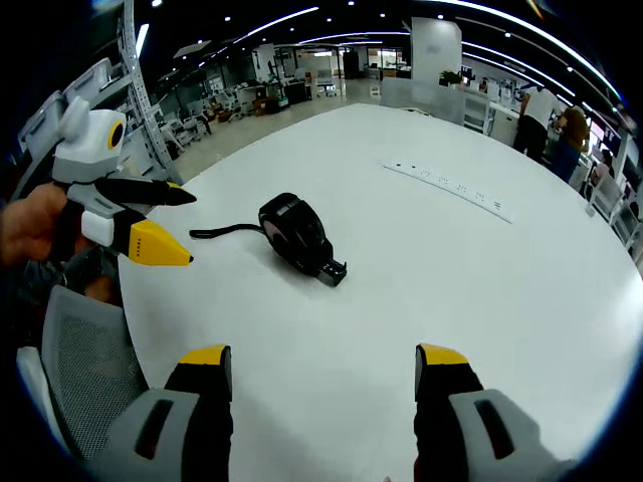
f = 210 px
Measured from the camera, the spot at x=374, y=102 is 356.2 centimeters away.
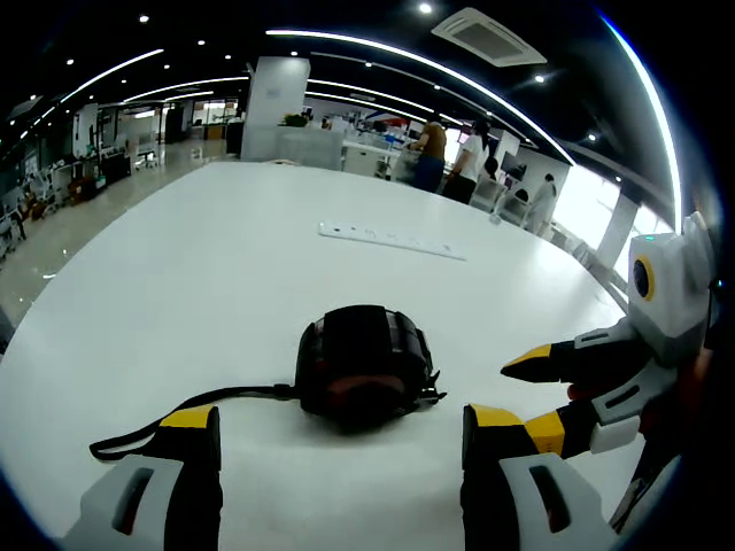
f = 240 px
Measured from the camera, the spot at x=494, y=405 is 17.5 centimeters away.
